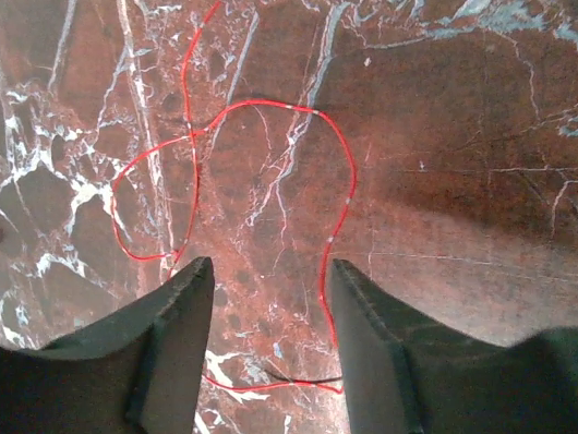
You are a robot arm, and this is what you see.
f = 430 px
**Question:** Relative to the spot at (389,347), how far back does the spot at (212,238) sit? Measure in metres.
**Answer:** approximately 0.154 m

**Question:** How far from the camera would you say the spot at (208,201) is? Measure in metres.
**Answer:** approximately 0.223 m

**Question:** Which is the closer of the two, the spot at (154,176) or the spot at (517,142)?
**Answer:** the spot at (517,142)

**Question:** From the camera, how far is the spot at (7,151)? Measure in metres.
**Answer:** approximately 0.352 m

